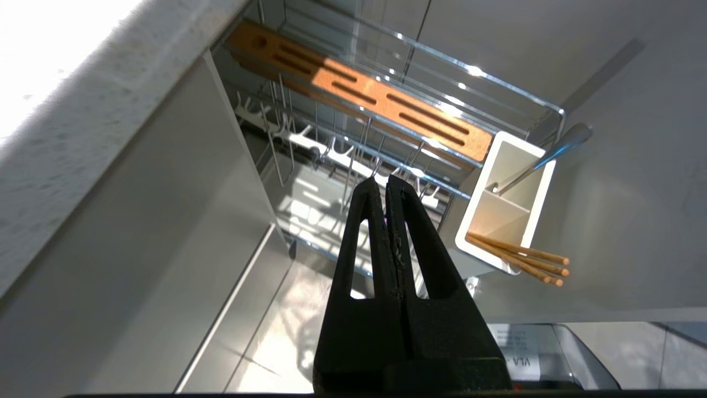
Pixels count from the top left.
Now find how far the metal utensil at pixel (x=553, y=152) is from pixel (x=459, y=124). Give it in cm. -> approximately 11.3 cm
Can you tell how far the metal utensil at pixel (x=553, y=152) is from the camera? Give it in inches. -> approximately 16.4 in
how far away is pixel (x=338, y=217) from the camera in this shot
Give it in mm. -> approximately 823 mm
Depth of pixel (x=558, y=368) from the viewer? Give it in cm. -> approximately 67.1 cm
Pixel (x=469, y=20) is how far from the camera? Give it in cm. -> approximately 51.2 cm
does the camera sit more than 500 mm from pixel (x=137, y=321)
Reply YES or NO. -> NO
